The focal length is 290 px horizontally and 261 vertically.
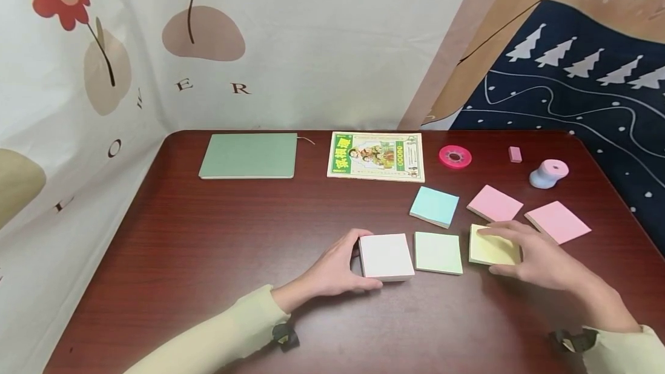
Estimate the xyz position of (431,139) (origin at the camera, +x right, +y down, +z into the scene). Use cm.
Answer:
(23.9, -12.9, 69.5)

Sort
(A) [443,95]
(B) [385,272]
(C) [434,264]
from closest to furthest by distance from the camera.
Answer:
(B) [385,272], (C) [434,264], (A) [443,95]

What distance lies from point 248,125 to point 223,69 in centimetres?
16.5

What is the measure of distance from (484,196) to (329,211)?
1.029 ft

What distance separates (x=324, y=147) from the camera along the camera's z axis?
0.666 metres

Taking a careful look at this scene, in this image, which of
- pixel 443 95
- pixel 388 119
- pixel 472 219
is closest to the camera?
pixel 472 219

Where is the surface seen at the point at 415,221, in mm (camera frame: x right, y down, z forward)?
(159, 74, 558)

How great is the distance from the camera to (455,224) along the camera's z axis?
55.0 centimetres

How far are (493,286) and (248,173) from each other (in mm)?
519

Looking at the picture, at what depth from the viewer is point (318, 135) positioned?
2.284 ft

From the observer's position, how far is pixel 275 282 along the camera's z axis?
496 mm

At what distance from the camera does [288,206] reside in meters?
0.580

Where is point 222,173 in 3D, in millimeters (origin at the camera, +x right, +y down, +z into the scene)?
(-241, -34, 616)

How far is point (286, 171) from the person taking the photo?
62.4 centimetres

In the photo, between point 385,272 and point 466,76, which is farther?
point 466,76

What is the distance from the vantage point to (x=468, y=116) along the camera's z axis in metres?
0.680

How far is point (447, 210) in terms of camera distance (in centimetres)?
56.3

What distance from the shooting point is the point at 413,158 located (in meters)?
0.646

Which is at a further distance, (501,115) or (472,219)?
(501,115)

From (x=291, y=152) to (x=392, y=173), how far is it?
0.779ft

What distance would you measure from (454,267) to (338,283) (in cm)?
21.7

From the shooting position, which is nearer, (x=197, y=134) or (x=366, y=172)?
(x=366, y=172)

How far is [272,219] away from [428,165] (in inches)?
14.19
